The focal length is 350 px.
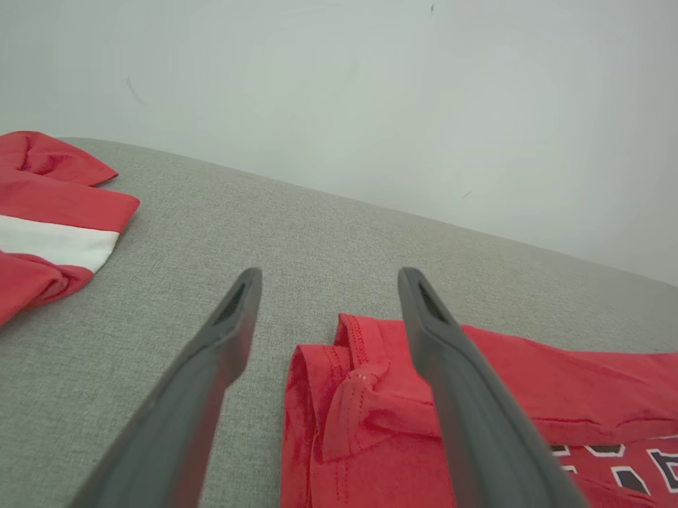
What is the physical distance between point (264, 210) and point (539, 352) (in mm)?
241

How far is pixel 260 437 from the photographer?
15.6 cm

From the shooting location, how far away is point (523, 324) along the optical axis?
11.16 inches

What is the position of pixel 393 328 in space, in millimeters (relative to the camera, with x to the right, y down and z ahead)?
(30, 42, 198)

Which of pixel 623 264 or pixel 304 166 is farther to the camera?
pixel 623 264

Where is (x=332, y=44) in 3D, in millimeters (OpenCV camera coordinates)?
(-10, -294, 471)

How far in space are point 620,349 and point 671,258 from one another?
62.3 cm

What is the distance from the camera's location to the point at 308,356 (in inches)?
6.66

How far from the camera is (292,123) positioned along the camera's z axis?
0.520 metres

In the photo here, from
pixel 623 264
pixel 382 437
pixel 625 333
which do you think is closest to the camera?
pixel 382 437

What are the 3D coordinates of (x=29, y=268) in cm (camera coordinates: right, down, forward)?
(-15.3, 0.7, 15.9)

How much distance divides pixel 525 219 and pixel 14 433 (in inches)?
28.05

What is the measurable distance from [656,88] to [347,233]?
59.8cm

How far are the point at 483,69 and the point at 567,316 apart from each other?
380 mm

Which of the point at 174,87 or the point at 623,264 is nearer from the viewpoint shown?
the point at 174,87

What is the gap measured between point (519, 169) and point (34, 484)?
673mm

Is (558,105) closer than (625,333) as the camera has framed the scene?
No

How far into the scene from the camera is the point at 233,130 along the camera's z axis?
51.8 centimetres

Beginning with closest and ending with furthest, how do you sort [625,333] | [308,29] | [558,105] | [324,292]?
[324,292] → [625,333] → [308,29] → [558,105]

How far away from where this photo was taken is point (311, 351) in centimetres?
17.3

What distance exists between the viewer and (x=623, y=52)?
50.8 cm

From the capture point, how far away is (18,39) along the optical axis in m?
0.426

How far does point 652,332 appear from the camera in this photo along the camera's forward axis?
34.8cm
